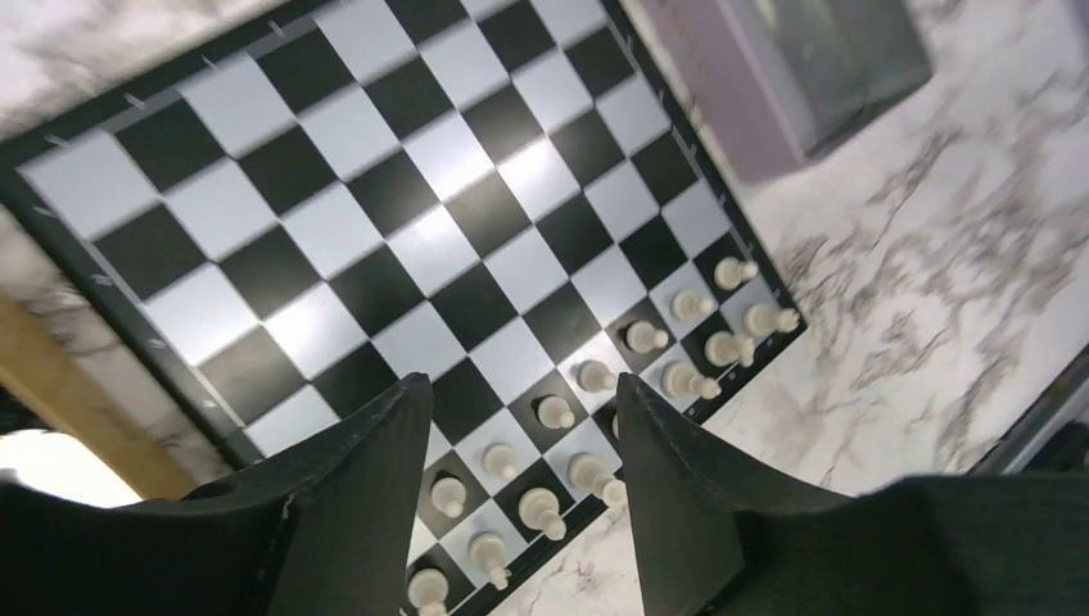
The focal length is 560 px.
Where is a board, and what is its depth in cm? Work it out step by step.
Location: (398, 189)
Edges: (196, 421), (636, 39)
Span in pixels = √((636 − 196)² + (421 − 39)²) = 583 px
True span ≈ 27.6 cm
Depth = focal length × true span / span in pixels = 560 × 27.6 / 583 = 26.5 cm
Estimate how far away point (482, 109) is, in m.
0.264
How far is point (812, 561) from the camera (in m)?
0.049
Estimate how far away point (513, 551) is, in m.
0.272
